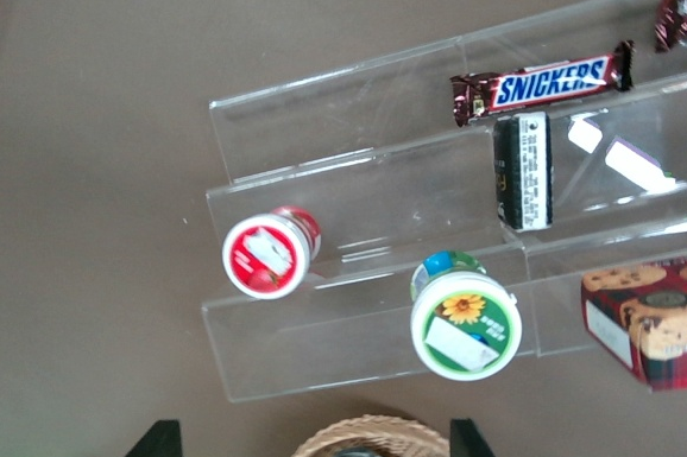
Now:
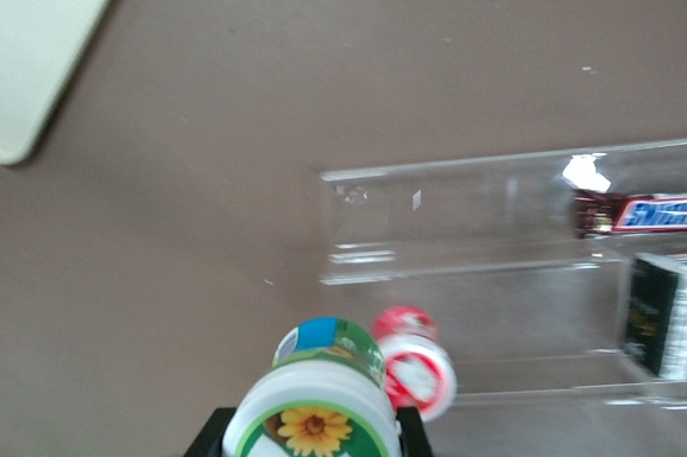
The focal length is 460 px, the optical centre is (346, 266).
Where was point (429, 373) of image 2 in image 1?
[278, 244]
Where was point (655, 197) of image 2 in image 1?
[525, 70]
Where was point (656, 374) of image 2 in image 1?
[519, 226]
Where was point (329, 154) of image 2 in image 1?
[211, 80]
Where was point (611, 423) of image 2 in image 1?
hidden
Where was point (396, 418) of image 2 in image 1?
on the gripper
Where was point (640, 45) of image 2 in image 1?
out of view
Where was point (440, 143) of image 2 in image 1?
[314, 52]
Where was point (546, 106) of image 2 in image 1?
out of view
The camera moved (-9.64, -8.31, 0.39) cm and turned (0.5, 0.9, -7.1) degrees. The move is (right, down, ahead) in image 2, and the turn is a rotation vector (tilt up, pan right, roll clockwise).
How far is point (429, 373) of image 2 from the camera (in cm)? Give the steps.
Match in image 1: (278, 244)
Lens distortion: small
With the camera's turn undone = (278, 244) rotated by (-0.5, -0.9, 7.1) degrees = (274, 239)
Disparity in x = 274 − 429 = -155 px
Pixels from centre = 274 − 346 = -72 px
Depth = (focal length × move right − pixels from centre × move ahead) ÷ disparity = (460 × (-9.64) − (-72) × 0.39) ÷ (-155) = (-4434.4 − (-28.08)) ÷ (-155) = -4406.32 ÷ (-155) = 28.4 cm
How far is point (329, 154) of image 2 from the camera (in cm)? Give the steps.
Match in image 1: (211, 80)
Lens distortion: small
With the camera's turn undone = (211, 80) rotated by (-0.5, -0.9, 7.1) degrees = (227, 68)
Disparity in x = 227 − 329 = -102 px
Pixels from centre = 227 − 346 = -119 px
Depth = (focal length × move right − pixels from centre × move ahead) ÷ disparity = (460 × (-9.64) − (-119) × 0.39) ÷ (-102) = (-4434.4 − (-46.41)) ÷ (-102) = -4387.99 ÷ (-102) = 43.0 cm
